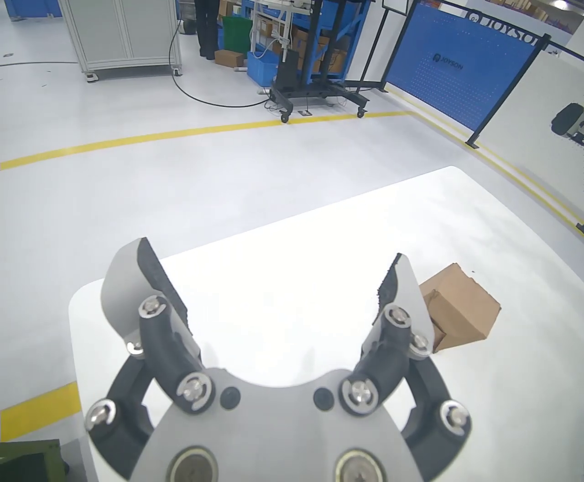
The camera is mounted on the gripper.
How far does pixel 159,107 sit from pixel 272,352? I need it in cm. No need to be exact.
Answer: 218 cm
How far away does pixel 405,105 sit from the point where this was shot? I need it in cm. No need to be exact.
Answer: 291 cm
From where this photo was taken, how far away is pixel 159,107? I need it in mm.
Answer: 1741 mm
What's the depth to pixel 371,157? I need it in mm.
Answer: 1845 mm
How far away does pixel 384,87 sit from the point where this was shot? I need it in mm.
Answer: 3152 mm
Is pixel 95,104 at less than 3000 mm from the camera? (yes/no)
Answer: Yes
